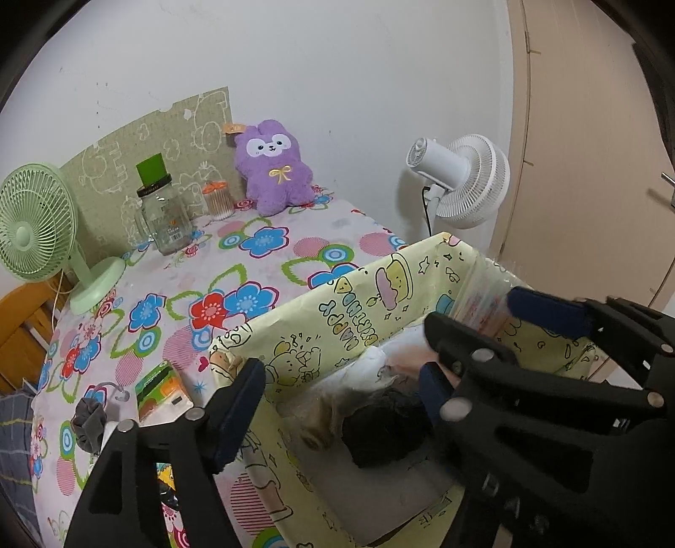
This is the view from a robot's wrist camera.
nearer item, the point at (536, 158) vs the point at (342, 404)	the point at (342, 404)
depth to the point at (295, 419)	18cm
the point at (303, 365) or the point at (558, 270) nearer camera	the point at (303, 365)
the point at (165, 306) camera distance	31cm
the point at (138, 307) depth from viewpoint	31cm
3D dist the point at (536, 158) to the point at (165, 306)	123cm
